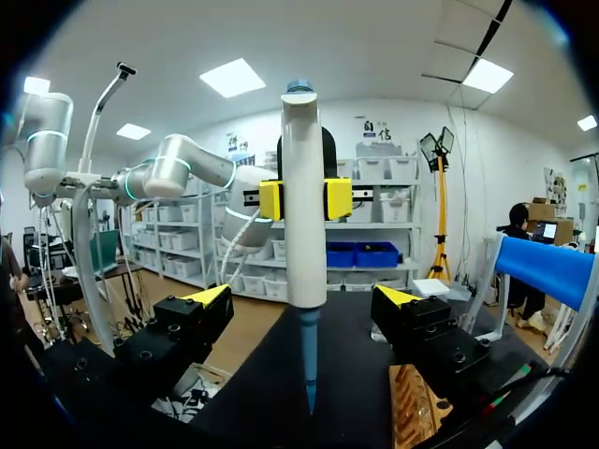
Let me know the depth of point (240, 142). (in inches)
107.7 inches
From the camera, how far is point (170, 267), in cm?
259.2 centimeters
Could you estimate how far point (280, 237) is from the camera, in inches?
96.6 inches
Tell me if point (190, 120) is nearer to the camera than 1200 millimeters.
Nope
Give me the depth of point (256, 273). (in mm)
2304 millimeters
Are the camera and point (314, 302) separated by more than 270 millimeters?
Nope
